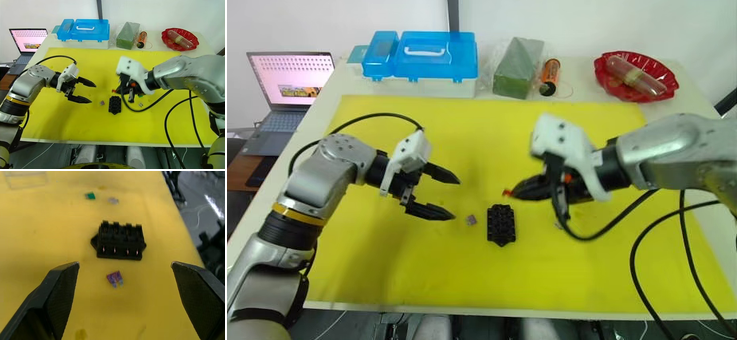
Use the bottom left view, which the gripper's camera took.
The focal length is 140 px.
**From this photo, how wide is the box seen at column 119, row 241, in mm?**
51 mm.

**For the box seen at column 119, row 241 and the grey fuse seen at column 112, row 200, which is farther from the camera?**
The grey fuse.

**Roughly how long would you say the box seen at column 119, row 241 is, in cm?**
7.6 cm.

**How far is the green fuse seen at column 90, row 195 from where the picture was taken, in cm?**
27.4 cm.

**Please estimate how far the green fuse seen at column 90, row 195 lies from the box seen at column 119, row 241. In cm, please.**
14.0 cm.

